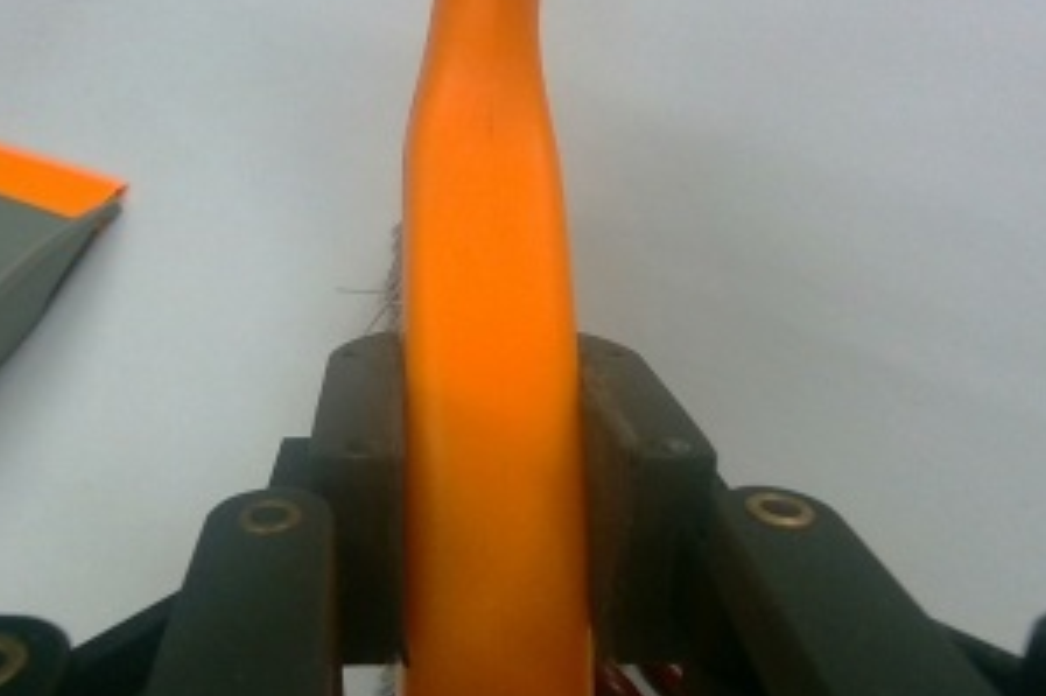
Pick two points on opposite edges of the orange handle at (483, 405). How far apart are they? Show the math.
Physical size ≈ 2.0 cm
Opposite edges: (407, 405), (575, 405)
Apparent size = 575 − 407 = 168 px
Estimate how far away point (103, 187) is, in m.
0.202
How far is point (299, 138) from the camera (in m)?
0.198
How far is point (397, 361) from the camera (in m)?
0.097
